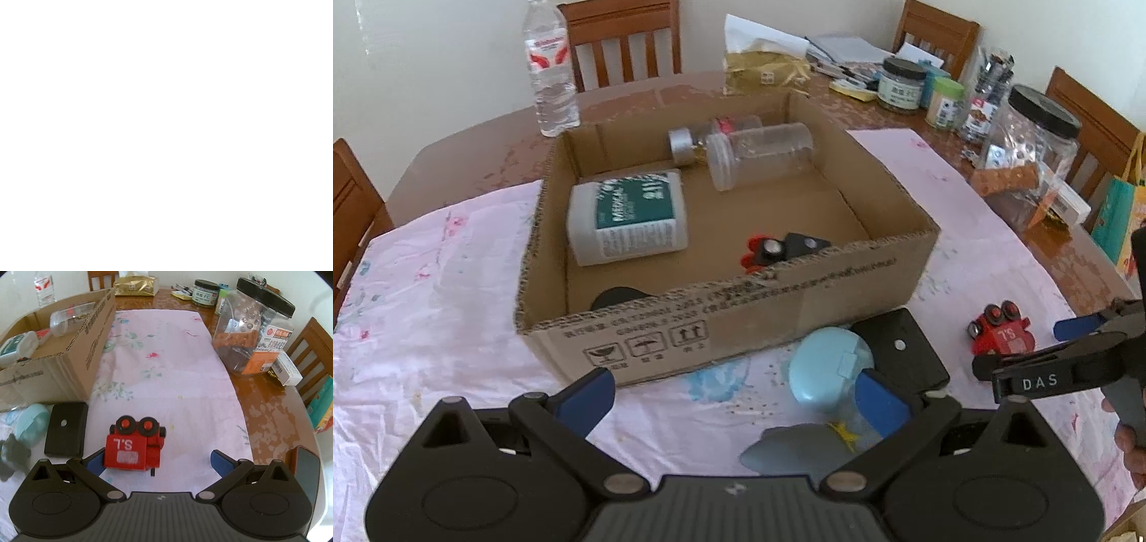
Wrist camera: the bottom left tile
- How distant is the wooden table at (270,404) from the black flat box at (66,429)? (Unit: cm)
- Just about 28 cm.
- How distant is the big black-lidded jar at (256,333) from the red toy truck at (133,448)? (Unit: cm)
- Just about 20 cm.
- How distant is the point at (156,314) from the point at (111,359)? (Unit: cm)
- Just about 18 cm.
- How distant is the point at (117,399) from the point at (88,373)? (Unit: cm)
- Just about 5 cm.
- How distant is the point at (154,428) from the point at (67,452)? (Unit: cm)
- Just about 10 cm.
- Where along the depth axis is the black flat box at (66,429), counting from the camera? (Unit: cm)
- It's roughly 15 cm from the lens.
